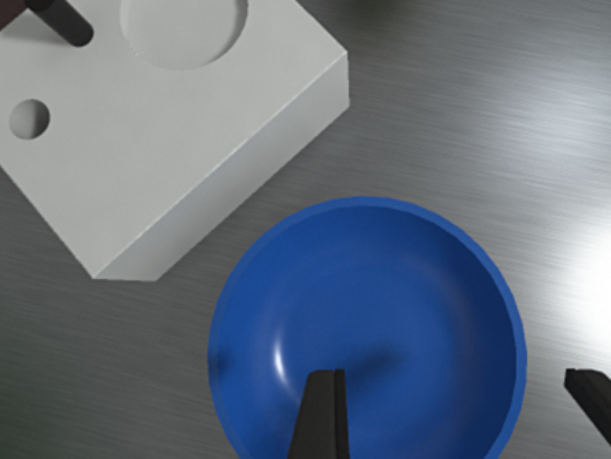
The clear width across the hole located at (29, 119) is 1.2 cm.
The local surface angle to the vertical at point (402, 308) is 90 degrees.
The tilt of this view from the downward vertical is 9 degrees.
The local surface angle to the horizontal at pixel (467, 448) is 58 degrees.
